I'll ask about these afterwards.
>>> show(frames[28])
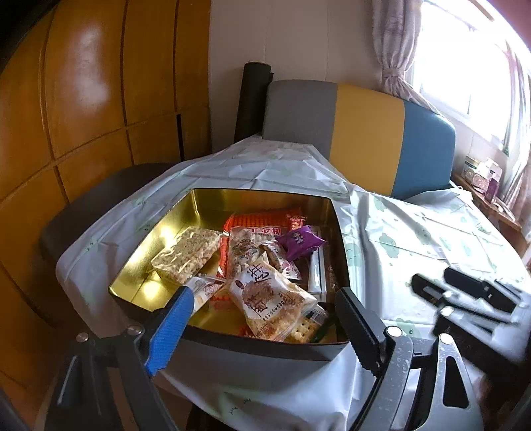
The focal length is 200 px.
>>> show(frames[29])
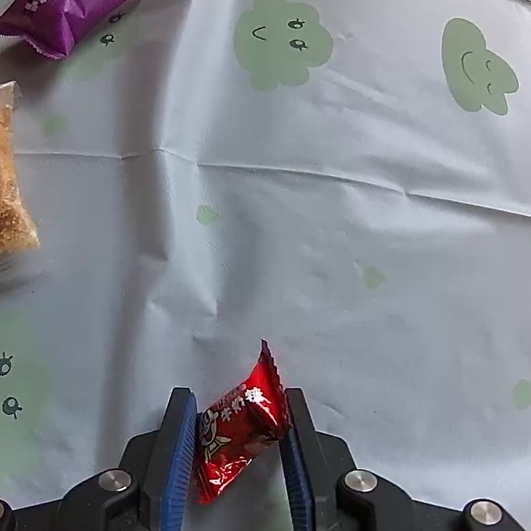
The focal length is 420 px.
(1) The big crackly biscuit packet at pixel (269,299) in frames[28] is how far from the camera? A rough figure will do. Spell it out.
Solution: Twenty centimetres.
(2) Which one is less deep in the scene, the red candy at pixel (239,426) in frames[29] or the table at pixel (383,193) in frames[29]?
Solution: The red candy.
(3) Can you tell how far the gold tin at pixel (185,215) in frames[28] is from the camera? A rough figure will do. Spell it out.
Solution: Thirty-eight centimetres.
